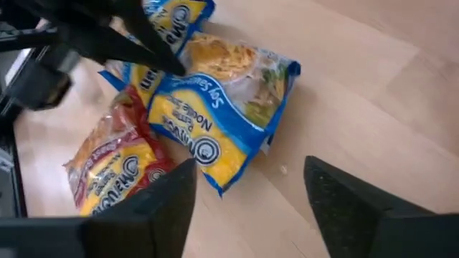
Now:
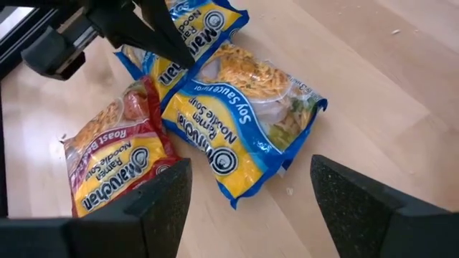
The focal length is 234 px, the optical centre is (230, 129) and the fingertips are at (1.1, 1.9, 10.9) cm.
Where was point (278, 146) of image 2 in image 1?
[258, 124]
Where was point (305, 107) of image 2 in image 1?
[278, 75]
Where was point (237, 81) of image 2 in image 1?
[208, 68]
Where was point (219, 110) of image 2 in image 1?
[193, 100]
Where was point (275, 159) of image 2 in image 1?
[257, 138]
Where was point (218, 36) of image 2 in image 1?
[187, 30]
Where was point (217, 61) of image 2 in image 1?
[189, 54]
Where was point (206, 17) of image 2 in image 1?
[173, 13]
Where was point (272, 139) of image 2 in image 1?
[249, 117]
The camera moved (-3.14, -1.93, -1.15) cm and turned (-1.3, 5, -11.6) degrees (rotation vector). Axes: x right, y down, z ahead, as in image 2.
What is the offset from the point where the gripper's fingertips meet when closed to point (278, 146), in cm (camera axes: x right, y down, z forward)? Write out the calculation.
In image 1: (258, 124)
Lens distortion: small
With the camera's turn undone = (258, 124) rotated by (1.3, -5, 11.6) degrees = (239, 122)
Parallax in x = 239 − 278 = -39 px
Pixels from centre = 239 − 230 = 9 px
Depth = (focal length × move right − pixels from centre × move ahead) ÷ parallax = (234 × (-3.14) − 9 × (-1.15)) ÷ (-39) = (-734.76 − (-10.35)) ÷ (-39) = -724.41 ÷ (-39) = 18.6 cm
Right of the camera = (x − centre x) × depth ÷ focal length = (278 − 230) × 18.6 ÷ 234 = 3.8 cm
Down from the camera = (y − centre y) × depth ÷ focal length = (146 − 129) × 18.6 ÷ 234 = 1.4 cm
Offset = (right, down, depth) − fingertips = (3.8, 1.4, 18.6) − (1.1, 1.9, 10.9) = (2.7, -0.5, 7.7) cm
Would closing now pinch that exact spot? no
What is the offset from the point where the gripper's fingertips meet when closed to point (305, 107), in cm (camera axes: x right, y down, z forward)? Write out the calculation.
In image 1: (278, 75)
Lens distortion: small
With the camera's turn undone = (278, 75) rotated by (1.3, -5, 11.6) degrees = (268, 79)
Parallax in x = 268 − 305 = -37 px
Pixels from centre = 268 − 230 = 38 px
Depth = (focal length × move right − pixels from centre × move ahead) ÷ parallax = (234 × (-3.14) − 38 × (-1.15)) ÷ (-37) = (-734.76 − (-43.7)) ÷ (-37) = -691.06 ÷ (-37) = 18.7 cm
Right of the camera = (x − centre x) × depth ÷ focal length = (305 − 230) × 18.7 ÷ 234 = 6.0 cm
Down from the camera = (y − centre y) × depth ÷ focal length = (107 − 129) × 18.7 ÷ 234 = -1.8 cm
Offset = (right, down, depth) − fingertips = (6.0, -1.8, 18.7) − (1.1, 1.9, 10.9) = (4.9, -3.7, 7.8) cm
Would closing now pinch that exact spot? no
